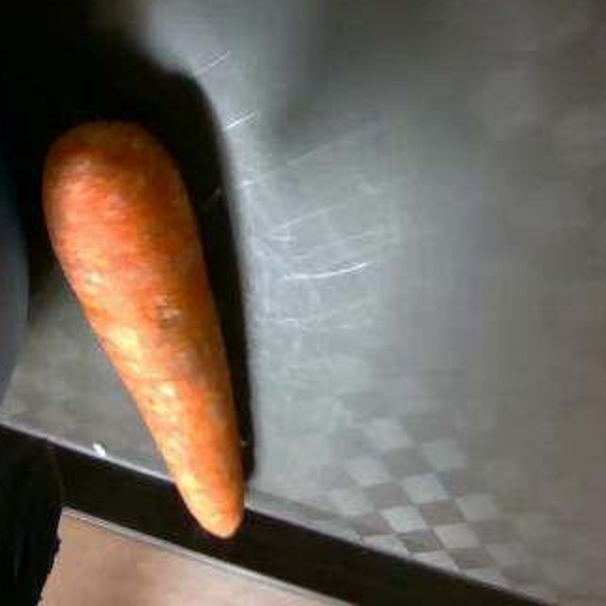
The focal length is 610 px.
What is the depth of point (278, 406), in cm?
17.3
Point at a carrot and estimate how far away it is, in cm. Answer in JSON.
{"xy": [115, 201], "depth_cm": 11.4}
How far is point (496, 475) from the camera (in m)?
0.173
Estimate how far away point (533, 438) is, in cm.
16.2
